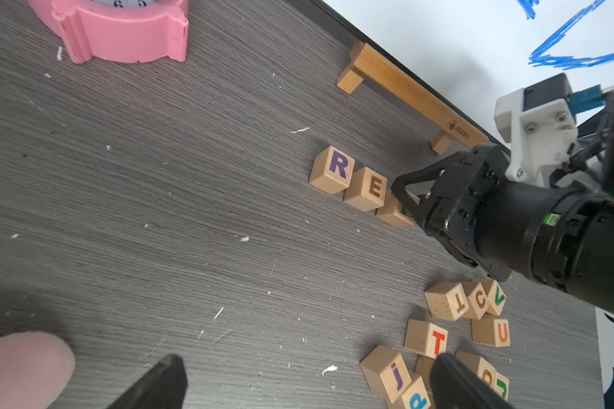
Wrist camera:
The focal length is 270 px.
the wooden stand near 369,64 horizontal side vs hand: Right.
end effector to the wooden stand near 369,64 axial: 0.229 m.
